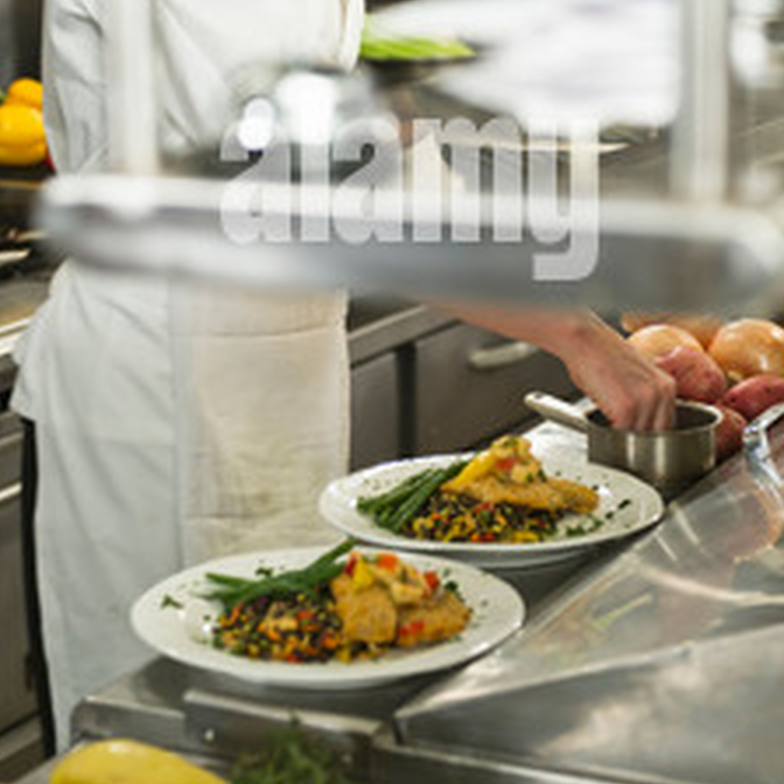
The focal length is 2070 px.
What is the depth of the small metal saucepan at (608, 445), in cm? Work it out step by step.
Endpoints: (526, 407), (720, 416)
True size ≈ 23.6 cm
Size in pixels = √((720 - 526)² + (416 - 407)²) = 194 px
Depth = focal length × true size / size in pixels = 2070 × 23.6 / 194 = 251.8 cm
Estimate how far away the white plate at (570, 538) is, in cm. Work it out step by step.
Endpoints: (339, 534), (636, 477)
True size ≈ 33.5 cm
Size in pixels = √((636 - 339)² + (534 - 477)²) = 302 px
Depth = focal length × true size / size in pixels = 2070 × 33.5 / 302 = 229.6 cm
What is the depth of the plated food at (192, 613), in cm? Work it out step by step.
Endpoints: (132, 618), (524, 618)
True size ≈ 37.4 cm
Size in pixels = 524 - 132 = 392 px
Depth = focal length × true size / size in pixels = 2070 × 37.4 / 392 = 197.5 cm
